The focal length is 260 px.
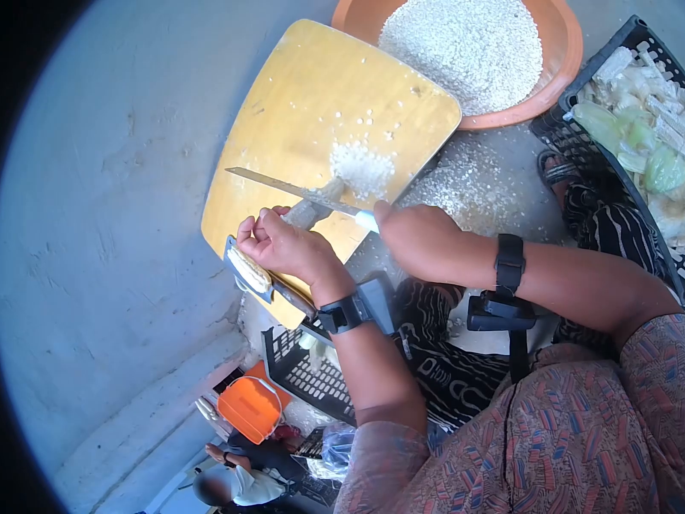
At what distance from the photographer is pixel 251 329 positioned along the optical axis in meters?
1.23

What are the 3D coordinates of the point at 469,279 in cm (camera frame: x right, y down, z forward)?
(11.4, 2.0, 21.6)

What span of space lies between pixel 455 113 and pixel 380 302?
0.28 m

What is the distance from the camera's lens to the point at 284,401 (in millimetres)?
1128

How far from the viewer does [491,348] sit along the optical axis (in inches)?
27.00

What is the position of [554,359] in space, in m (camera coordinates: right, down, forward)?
(0.277, 0.137, 0.246)

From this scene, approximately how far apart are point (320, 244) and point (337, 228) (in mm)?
178

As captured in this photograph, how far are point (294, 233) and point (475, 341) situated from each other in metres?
0.68

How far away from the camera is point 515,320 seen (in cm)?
20.4

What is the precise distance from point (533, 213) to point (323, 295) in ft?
1.85

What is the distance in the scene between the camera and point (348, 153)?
15.81 inches

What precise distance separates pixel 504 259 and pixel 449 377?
8.94 inches

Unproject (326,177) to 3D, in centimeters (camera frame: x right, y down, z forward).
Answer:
(-3.1, -13.5, 43.5)

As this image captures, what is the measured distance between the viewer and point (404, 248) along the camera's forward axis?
10.19 inches

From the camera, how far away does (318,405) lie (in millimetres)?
749

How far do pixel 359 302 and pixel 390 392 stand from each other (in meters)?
0.11

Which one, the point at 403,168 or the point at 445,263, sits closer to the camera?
the point at 445,263

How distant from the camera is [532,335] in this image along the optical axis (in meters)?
0.62

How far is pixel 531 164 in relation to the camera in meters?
0.49
